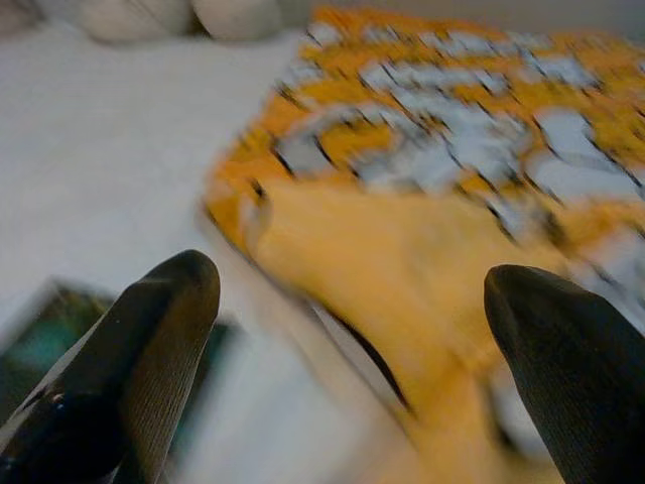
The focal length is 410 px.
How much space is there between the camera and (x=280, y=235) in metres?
0.291

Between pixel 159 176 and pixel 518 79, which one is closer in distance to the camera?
pixel 159 176

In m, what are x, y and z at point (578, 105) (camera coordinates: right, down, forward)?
(0.352, -0.183, 0.557)

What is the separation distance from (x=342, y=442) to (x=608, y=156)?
419mm

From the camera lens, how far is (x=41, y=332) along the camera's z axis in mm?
264

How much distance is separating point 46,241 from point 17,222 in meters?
0.053

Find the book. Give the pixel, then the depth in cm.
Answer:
(40, 338), 25.8 cm

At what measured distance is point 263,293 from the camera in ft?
0.964

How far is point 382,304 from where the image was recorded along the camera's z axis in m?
0.218

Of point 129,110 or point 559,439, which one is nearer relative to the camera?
point 559,439

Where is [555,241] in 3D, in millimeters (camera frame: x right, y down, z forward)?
(156, 2, 272)

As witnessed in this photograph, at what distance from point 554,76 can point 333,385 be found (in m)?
0.682

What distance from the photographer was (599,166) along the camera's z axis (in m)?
0.419

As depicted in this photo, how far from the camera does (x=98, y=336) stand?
0.064 m

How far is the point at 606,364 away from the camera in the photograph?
0.062 meters

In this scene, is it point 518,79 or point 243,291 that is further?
point 518,79

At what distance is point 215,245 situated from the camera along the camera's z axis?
0.347 meters

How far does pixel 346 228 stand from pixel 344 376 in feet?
0.308
